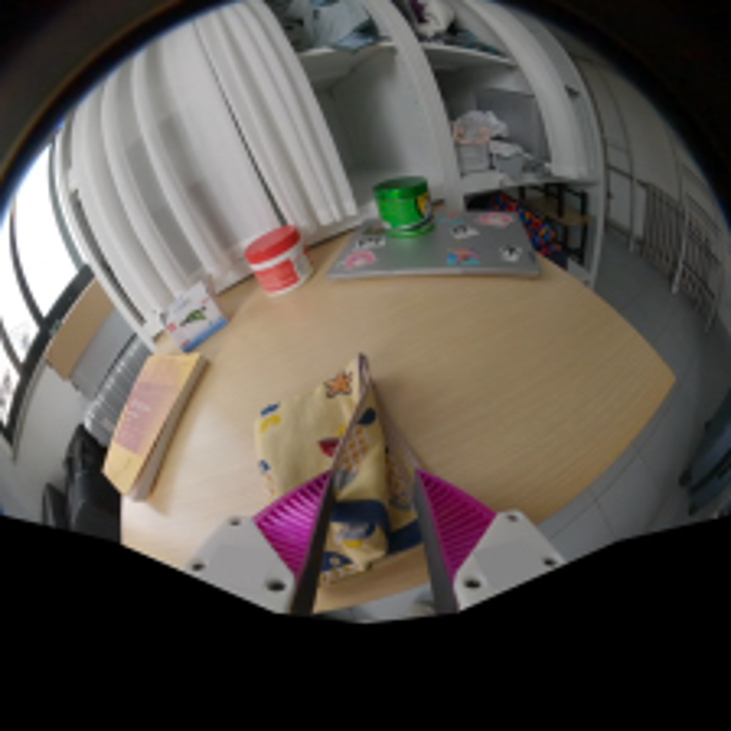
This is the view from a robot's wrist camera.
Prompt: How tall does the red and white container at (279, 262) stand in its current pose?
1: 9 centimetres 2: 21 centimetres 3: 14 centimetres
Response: 1

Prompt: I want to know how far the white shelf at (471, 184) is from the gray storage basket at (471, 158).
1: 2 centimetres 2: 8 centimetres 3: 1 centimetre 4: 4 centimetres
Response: 2

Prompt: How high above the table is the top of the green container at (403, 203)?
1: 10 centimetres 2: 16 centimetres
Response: 1

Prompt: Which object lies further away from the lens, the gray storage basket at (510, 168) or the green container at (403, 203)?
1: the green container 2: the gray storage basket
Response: 2

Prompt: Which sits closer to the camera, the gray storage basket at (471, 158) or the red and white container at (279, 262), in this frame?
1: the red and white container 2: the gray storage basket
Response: 1

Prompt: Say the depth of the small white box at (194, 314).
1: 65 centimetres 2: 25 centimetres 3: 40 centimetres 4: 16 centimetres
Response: 3

